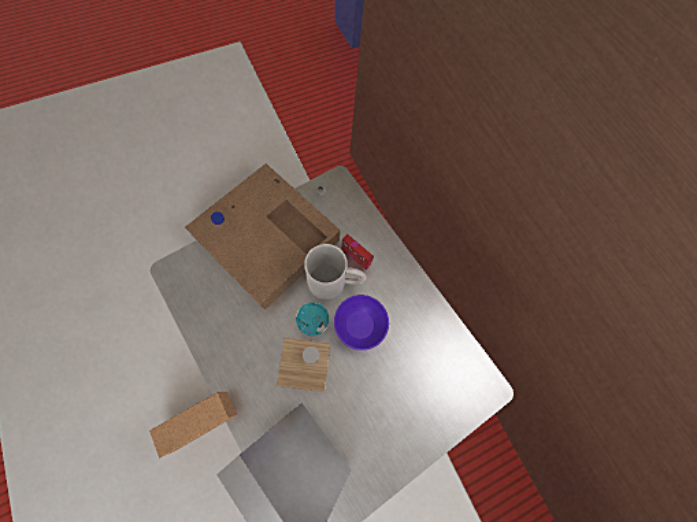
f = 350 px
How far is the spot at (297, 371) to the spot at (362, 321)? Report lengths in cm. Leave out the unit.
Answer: 14.9
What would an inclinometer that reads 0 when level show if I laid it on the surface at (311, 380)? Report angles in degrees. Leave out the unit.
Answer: 0
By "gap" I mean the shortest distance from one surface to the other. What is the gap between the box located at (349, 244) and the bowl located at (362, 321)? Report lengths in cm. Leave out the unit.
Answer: 6.0
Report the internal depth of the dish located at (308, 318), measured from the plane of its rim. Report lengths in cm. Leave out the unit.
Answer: 1.6
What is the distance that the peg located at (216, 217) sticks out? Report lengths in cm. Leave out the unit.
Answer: 0.9
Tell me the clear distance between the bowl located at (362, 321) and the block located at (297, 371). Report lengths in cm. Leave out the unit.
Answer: 1.7
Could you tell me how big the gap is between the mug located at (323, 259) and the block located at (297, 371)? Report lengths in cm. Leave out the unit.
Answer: 8.3
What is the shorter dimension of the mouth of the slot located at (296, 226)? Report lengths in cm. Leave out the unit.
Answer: 5.2
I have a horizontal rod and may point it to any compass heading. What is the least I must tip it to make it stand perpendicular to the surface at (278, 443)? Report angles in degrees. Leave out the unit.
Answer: 23
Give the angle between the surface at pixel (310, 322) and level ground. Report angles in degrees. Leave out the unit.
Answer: 1
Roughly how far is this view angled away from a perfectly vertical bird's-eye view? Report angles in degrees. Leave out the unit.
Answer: 20
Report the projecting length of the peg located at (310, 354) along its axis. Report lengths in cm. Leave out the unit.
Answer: 1.3
